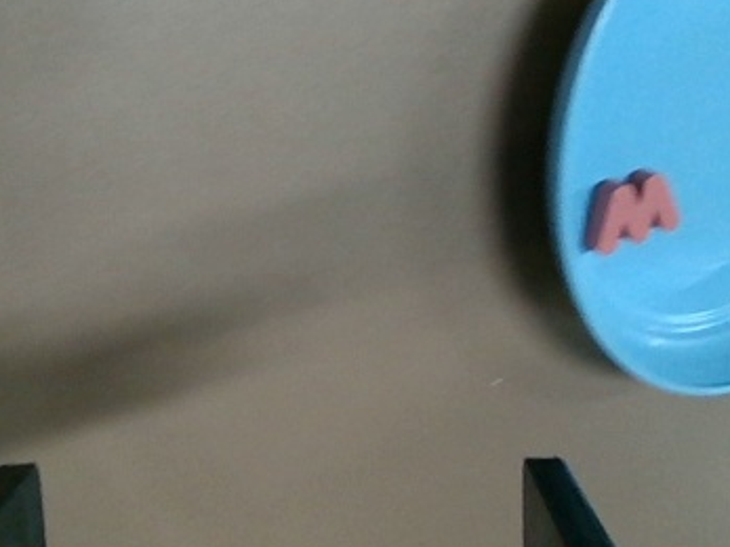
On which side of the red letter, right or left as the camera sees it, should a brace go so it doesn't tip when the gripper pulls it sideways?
Left

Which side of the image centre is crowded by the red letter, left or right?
Right

